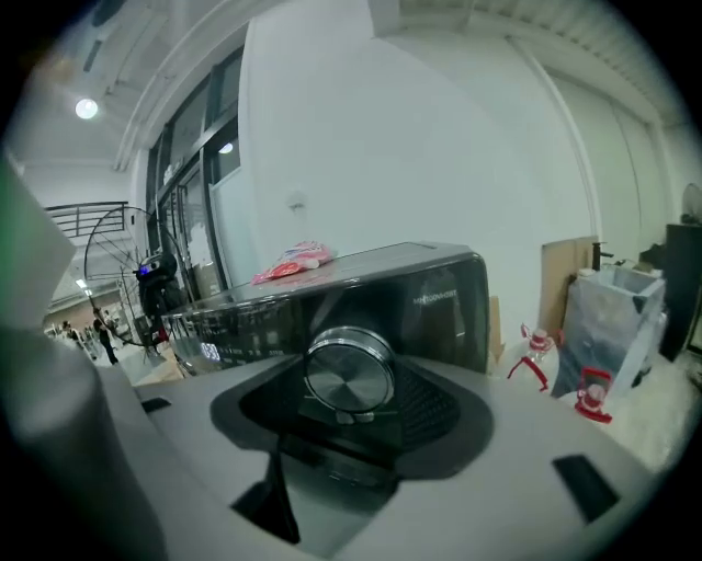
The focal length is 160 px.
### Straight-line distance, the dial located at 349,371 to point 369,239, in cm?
79.3

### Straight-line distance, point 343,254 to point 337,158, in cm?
53.5

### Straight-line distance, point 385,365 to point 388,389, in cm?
1.8

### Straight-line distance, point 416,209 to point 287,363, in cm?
83.8

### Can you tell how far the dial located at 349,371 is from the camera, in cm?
9.3

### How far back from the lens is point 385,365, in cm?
8.9

